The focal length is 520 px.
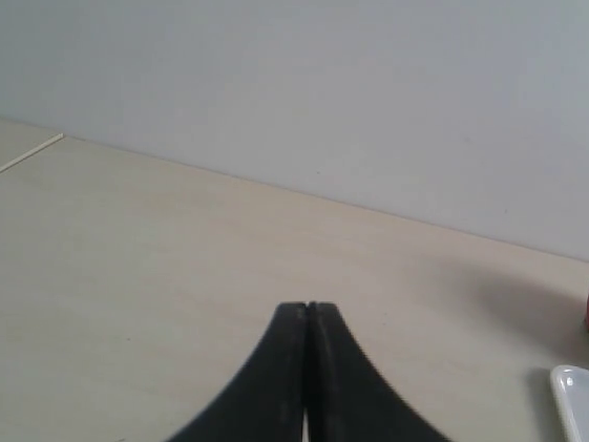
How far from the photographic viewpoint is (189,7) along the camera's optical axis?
601 mm

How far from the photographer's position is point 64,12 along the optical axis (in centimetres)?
62.5

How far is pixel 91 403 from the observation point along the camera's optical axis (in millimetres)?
346

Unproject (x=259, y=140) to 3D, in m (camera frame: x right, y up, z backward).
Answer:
(-0.045, 0.105, -0.670)

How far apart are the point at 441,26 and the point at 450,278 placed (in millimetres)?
283

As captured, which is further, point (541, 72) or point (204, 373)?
point (541, 72)

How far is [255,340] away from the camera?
1.403ft

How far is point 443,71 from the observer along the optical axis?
59.6 centimetres

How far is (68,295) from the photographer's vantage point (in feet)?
1.42

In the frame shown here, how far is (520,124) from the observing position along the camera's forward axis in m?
0.61

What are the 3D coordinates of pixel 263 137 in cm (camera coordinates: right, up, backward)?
(-4.1, 10.9, -66.8)

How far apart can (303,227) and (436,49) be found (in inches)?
10.04

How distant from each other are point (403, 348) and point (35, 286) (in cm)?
31.4

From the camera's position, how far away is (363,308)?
0.50 meters

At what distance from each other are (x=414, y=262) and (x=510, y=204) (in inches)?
6.81

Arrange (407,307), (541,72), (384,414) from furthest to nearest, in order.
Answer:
(541,72)
(407,307)
(384,414)

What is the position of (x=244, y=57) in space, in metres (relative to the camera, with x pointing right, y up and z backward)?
(-0.061, 0.198, -0.620)

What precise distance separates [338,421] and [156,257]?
17.73 inches

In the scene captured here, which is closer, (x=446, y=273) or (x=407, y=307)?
(x=407, y=307)

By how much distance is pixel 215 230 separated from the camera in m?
0.57

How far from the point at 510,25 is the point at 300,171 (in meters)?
0.30

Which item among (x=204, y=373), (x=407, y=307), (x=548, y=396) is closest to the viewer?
(x=204, y=373)
